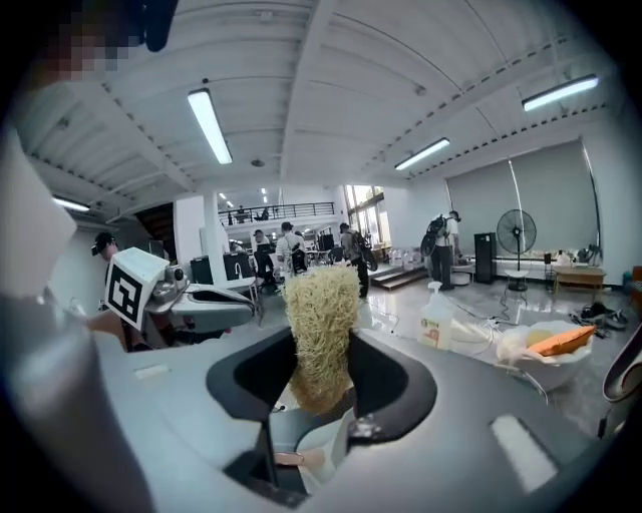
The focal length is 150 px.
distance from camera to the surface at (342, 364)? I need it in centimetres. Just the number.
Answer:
8.8
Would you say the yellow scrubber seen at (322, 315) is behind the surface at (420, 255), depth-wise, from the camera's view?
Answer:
no
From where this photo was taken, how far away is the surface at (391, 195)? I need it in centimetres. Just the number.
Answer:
468.7
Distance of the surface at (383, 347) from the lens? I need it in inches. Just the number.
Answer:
2.6
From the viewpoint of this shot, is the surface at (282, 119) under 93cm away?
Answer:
no
